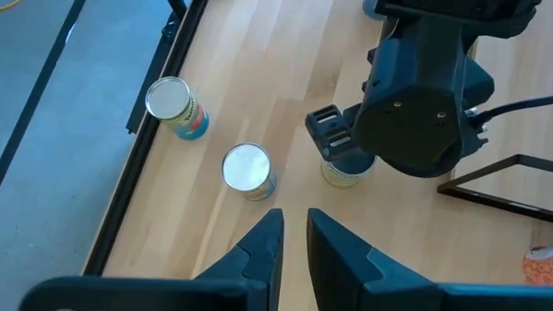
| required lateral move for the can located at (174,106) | left |
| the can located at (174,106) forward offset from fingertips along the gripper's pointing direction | 35.1 cm |
